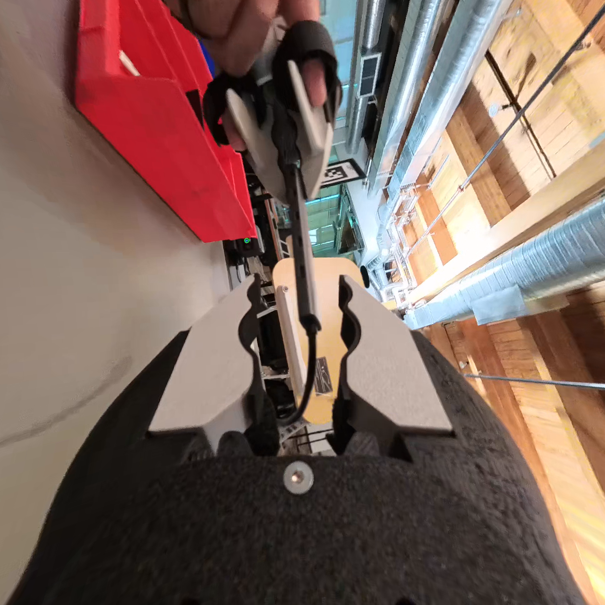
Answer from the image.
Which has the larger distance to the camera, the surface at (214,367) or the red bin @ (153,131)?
The red bin @ (153,131)
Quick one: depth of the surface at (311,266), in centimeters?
Approximately 13.4 cm
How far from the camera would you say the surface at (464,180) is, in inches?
Approximately 128.2 in
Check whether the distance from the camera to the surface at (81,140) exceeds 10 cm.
Yes
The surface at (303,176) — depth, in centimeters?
Approximately 18.1 cm
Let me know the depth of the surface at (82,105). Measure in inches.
Approximately 9.3 in
